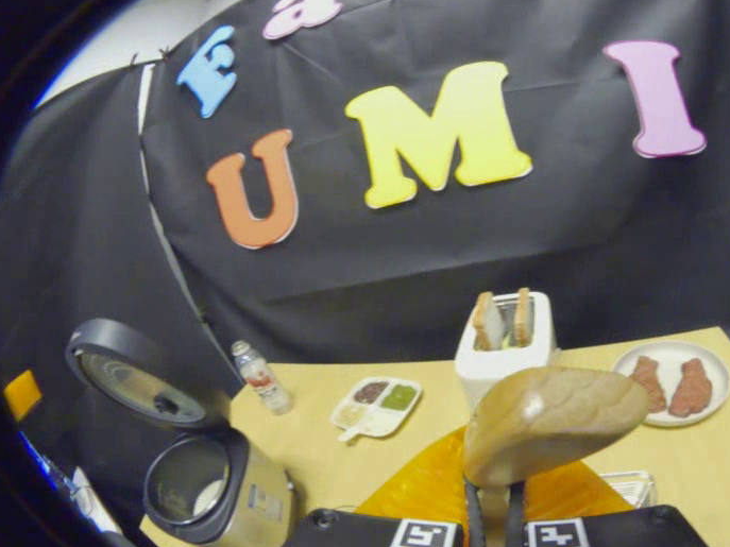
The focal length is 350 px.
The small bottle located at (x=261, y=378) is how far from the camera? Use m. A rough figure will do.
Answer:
Close to 0.66 metres.
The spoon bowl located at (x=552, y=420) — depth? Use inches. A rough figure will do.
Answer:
Close to 2 inches.
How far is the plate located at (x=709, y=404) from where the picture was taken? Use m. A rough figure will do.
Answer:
Looks like 0.25 metres.
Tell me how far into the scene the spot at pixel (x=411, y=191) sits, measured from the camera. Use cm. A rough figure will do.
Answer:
It's 71 centimetres away.
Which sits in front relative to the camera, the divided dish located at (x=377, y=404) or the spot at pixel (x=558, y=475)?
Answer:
The spot at pixel (x=558, y=475).
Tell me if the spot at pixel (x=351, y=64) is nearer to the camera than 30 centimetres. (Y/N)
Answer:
N.
